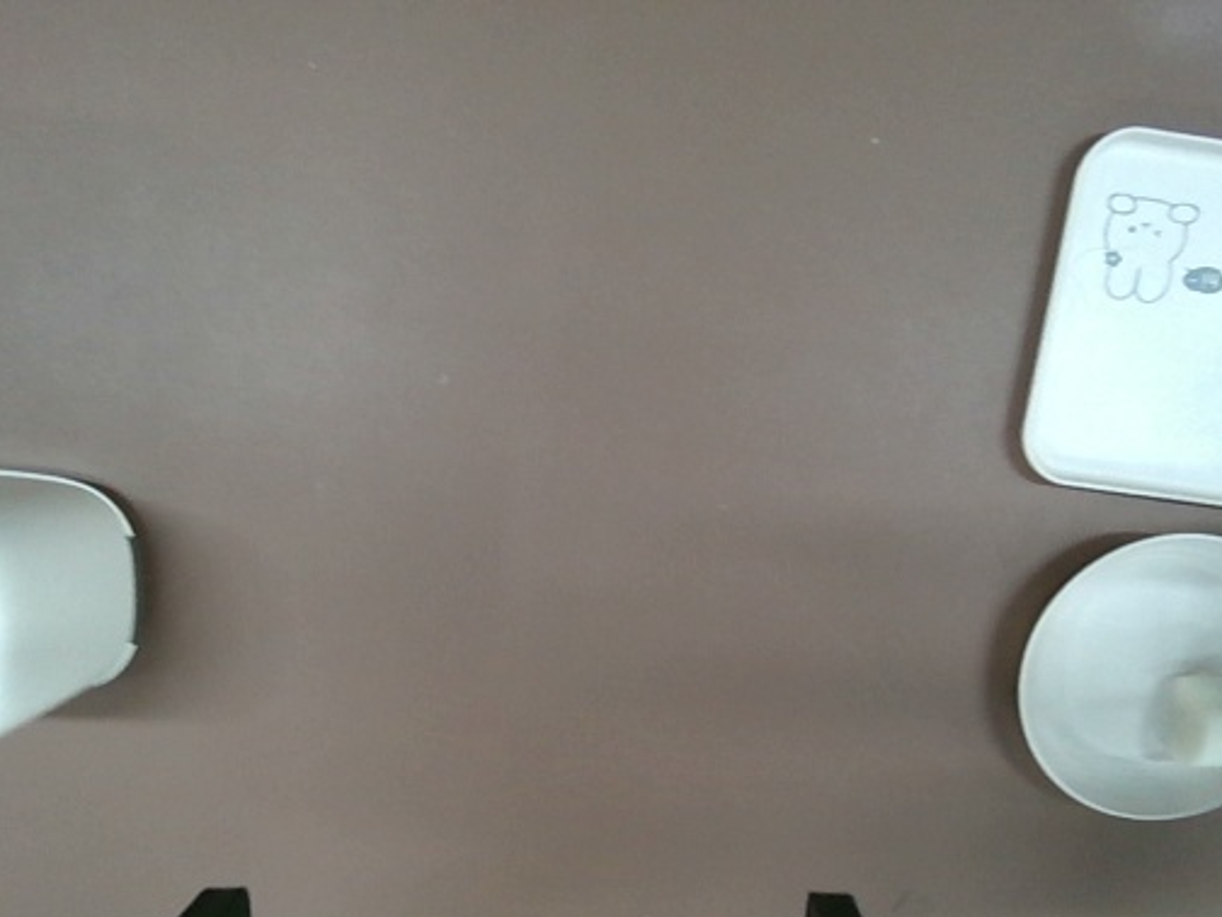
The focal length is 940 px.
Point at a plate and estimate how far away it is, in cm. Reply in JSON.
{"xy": [1160, 680], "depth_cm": 65.0}
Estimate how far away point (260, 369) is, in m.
0.587
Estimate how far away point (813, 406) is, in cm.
60.7
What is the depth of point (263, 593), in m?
0.613
